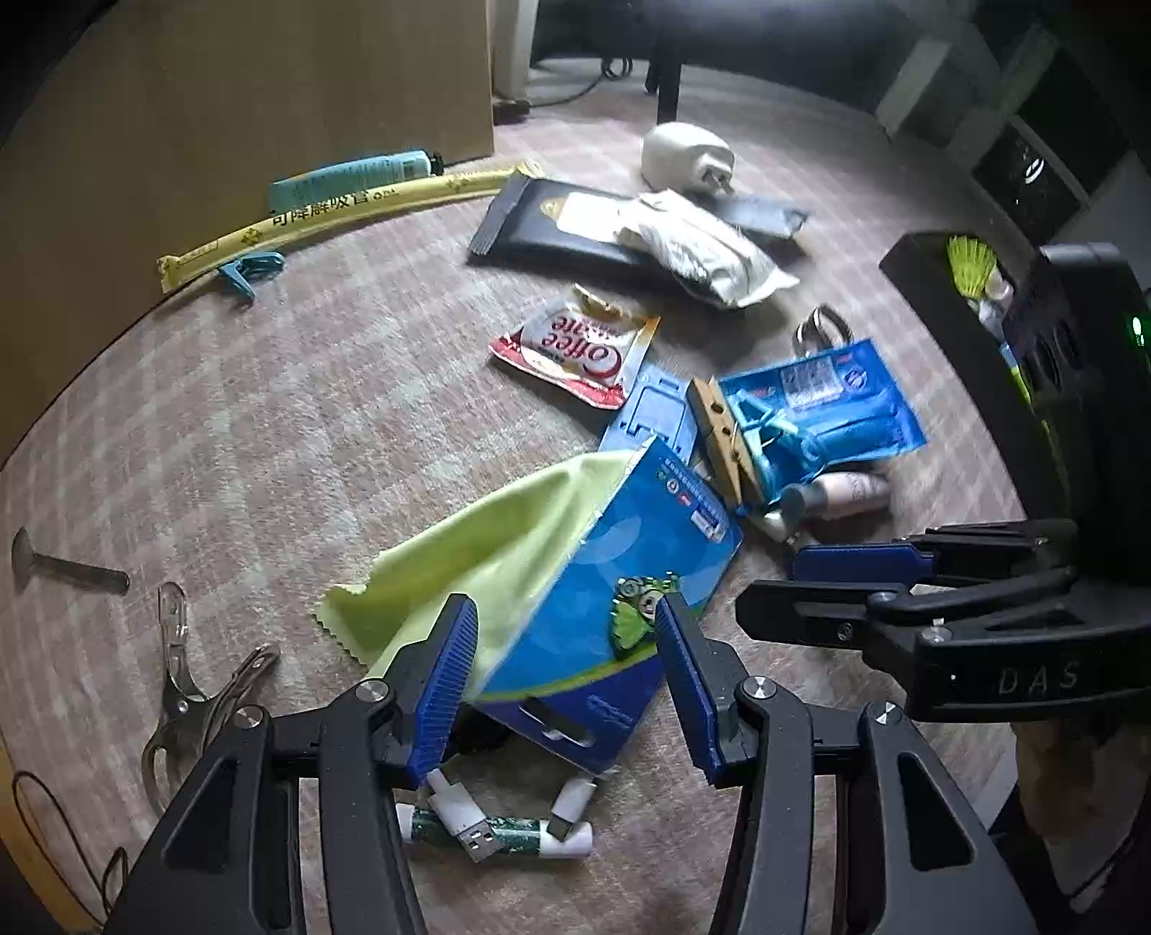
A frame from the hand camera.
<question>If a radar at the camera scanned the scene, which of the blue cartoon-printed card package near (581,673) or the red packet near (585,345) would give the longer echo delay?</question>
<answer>The red packet</answer>
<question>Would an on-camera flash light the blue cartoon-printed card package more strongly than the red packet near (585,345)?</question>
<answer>Yes</answer>
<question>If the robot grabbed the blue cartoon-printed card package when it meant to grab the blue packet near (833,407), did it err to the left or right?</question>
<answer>Left</answer>
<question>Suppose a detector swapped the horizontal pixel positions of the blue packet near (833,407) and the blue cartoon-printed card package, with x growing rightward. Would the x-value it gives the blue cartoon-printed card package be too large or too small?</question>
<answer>Too large</answer>
